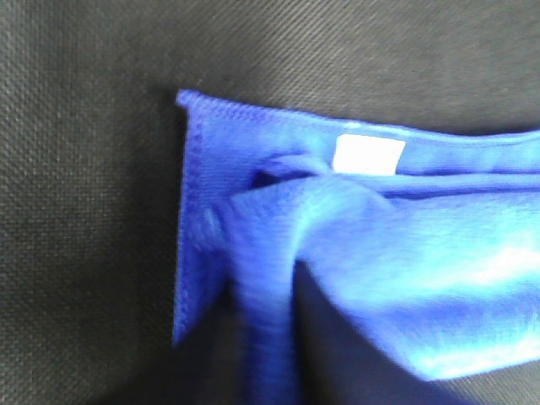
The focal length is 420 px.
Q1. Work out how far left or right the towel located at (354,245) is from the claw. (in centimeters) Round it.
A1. It comes to 3 cm to the right.

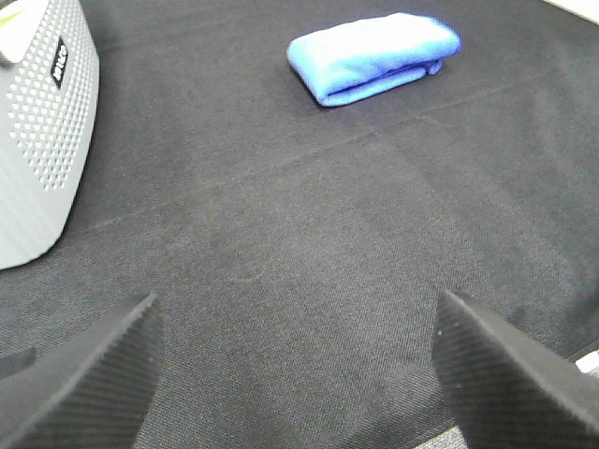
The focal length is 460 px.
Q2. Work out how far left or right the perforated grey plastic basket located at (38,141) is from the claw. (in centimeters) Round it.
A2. It comes to 21 cm to the left.

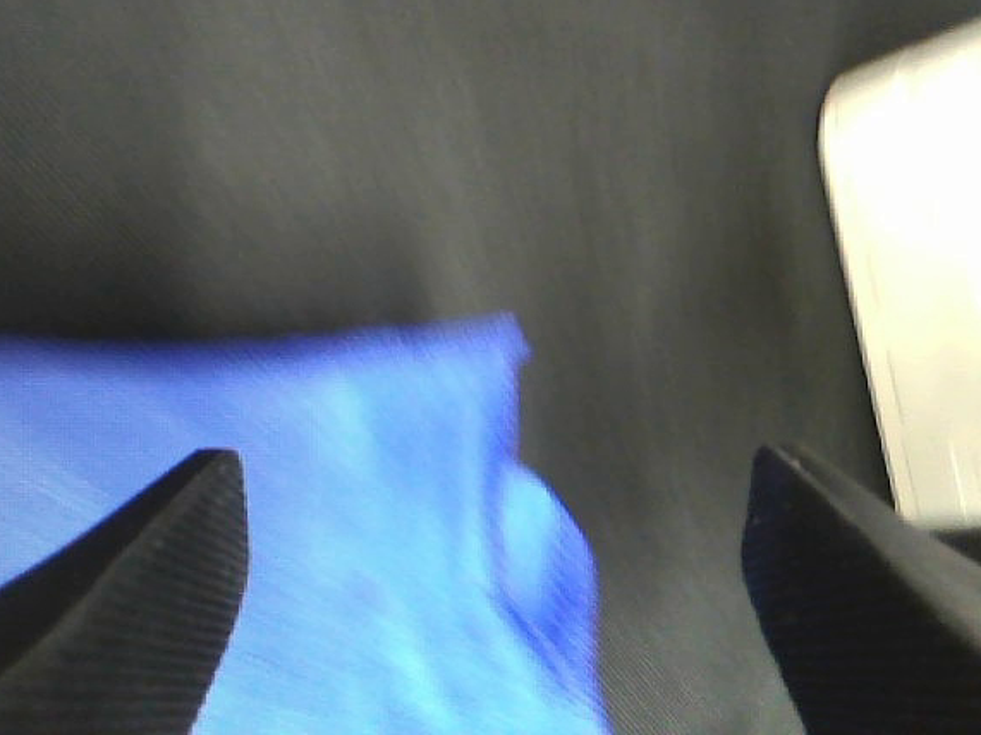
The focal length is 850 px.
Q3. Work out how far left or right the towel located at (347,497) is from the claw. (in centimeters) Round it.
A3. It comes to 4 cm to the left.

